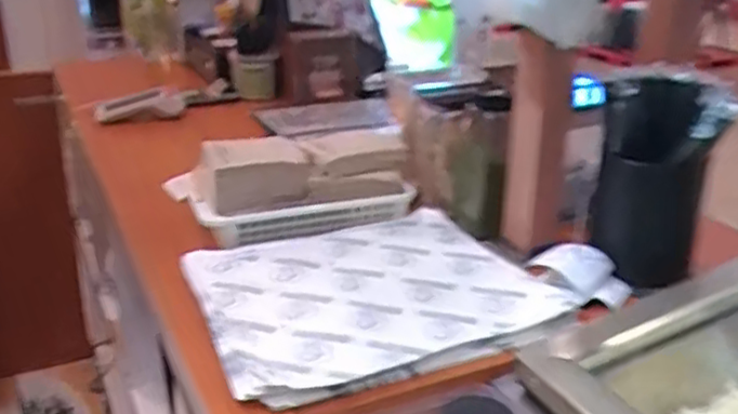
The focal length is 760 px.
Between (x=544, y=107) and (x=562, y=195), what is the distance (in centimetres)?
18.6

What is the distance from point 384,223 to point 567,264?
26.5 cm

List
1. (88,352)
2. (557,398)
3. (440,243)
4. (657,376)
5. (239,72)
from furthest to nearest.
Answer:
(88,352) > (239,72) > (440,243) > (657,376) > (557,398)

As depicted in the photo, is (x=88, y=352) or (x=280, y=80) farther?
(x=88, y=352)

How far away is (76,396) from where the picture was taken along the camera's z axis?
2.209 metres

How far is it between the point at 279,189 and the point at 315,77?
2.395ft

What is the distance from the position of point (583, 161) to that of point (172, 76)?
1.012 metres

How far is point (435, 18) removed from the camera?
109.48 inches

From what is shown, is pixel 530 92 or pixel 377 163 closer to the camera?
pixel 530 92

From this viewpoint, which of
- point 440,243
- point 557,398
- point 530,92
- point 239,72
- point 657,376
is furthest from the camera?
point 239,72

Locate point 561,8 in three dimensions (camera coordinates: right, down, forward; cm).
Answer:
(20.4, -21.2, 80.5)

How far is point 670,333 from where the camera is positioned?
2.577 ft

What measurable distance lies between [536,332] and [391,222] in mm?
314

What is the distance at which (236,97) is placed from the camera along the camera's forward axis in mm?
1706

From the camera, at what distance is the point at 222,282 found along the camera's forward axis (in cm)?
89.3

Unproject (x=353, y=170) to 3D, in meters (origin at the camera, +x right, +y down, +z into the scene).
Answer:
(-0.022, -0.051, 1.056)

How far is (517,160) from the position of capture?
95.7 centimetres

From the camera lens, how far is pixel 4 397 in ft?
7.115

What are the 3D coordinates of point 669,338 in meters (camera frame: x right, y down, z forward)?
(0.311, 0.137, 0.787)

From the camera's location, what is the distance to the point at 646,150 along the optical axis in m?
0.909

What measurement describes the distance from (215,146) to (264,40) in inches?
29.63

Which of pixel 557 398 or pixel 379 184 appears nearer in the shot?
pixel 557 398

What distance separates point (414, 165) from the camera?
109.1 cm
